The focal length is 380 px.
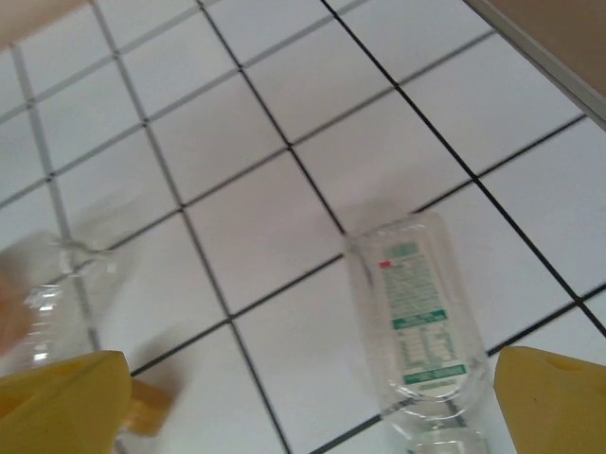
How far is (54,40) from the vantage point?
1.319 ft

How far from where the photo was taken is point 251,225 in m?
0.284

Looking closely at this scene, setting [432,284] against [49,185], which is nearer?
[432,284]

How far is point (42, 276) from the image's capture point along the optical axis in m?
0.303

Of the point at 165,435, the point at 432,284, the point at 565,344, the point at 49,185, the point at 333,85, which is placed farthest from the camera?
the point at 49,185

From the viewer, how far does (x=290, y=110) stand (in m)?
0.313

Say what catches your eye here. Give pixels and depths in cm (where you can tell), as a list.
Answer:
- tiled desk (284, 123): 31.0 cm
- crumpled bottle (57, 284): 29.7 cm
- clear bottle (417, 330)

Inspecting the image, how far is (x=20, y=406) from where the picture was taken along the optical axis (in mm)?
65

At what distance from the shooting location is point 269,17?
13.95 inches

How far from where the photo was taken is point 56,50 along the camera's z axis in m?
0.395

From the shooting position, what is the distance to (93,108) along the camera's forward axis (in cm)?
35.7

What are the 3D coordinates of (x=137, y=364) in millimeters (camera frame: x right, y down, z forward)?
(-117, 95, 263)

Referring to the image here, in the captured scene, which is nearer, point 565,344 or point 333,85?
point 565,344

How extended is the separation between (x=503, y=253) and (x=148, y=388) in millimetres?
243

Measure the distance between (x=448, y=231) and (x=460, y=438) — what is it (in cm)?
12.6

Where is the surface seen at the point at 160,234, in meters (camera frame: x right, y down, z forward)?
(-0.113, 0.002, 0.296)

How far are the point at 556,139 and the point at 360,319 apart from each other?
0.188 metres

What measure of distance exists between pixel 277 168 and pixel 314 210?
0.157 feet
